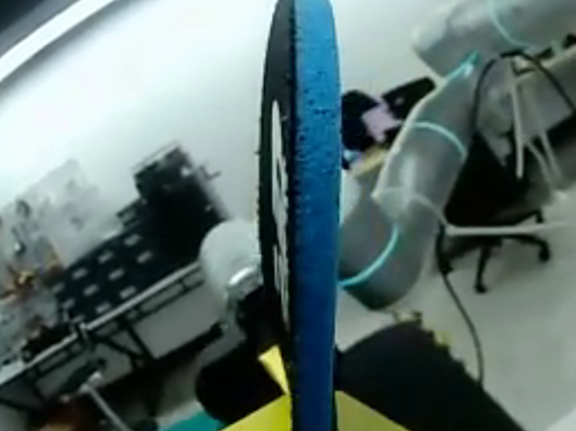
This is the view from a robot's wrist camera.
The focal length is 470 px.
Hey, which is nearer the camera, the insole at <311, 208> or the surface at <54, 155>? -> The insole at <311, 208>, by the look of it.
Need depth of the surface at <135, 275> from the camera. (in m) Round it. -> I'd say 2.8 meters.
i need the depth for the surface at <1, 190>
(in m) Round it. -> Maybe 3.1 meters.
